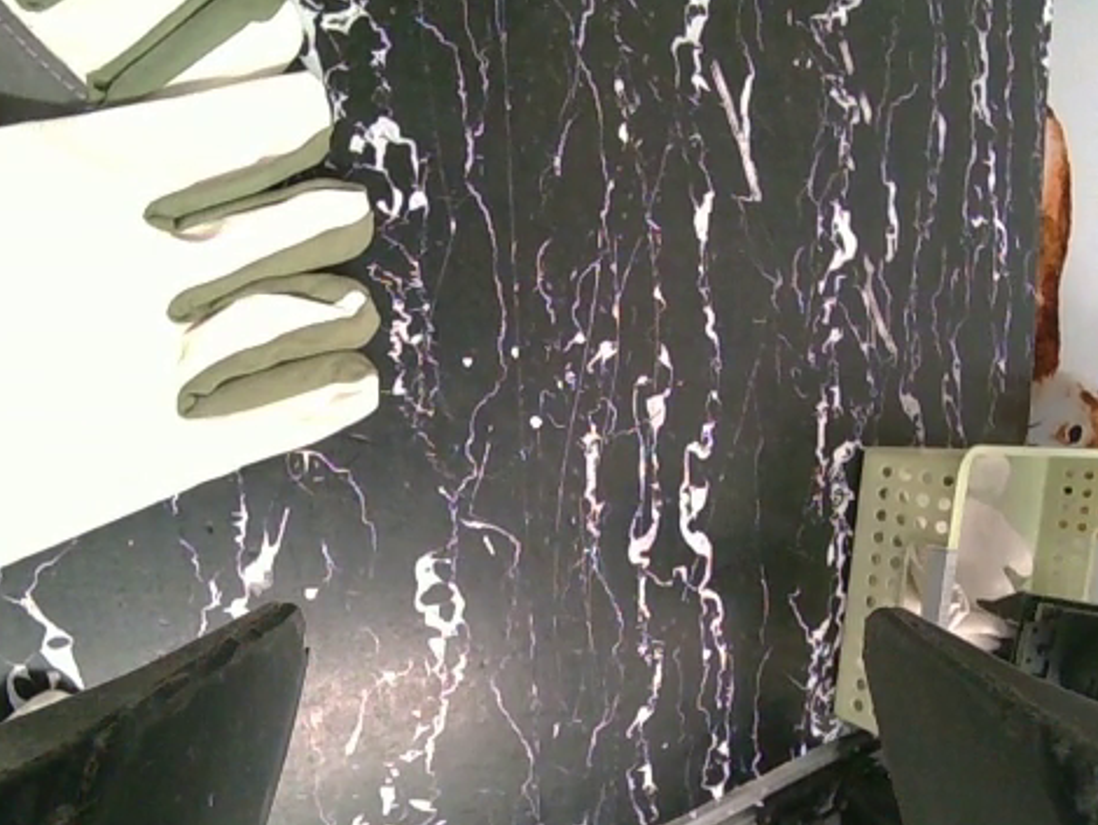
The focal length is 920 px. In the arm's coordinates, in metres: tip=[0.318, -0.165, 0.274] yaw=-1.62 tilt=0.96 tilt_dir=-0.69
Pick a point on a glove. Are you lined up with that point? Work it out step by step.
Glove: pixel (108, 319)
Going straight down, the gripper lands at: (151, 480)
Gap right in the picture ≈ -0.013 m
Gap up in the picture ≈ 0.057 m
Picture right, in the arm's axes = (cos(yaw), sin(yaw)) = (cos(-1.62), sin(-1.62)) = (-0.049, -0.999)
Picture up, in the arm's axes = (-sin(yaw), cos(yaw)) = (0.999, -0.049)
Move = gap right × picture right + gap up × picture up = -0.013 × (-0.049, -0.999) + 0.057 × (0.999, -0.049) = (0.058, 0.010) m
Goal = tip + move = (0.318, -0.165) + (0.058, 0.010) = (0.376, -0.155) m
Length of the move = √(0.058² + 0.010²) = 0.059 m
Lined up (within 0.02 m)? 0.059 ≥ 0.02, so no
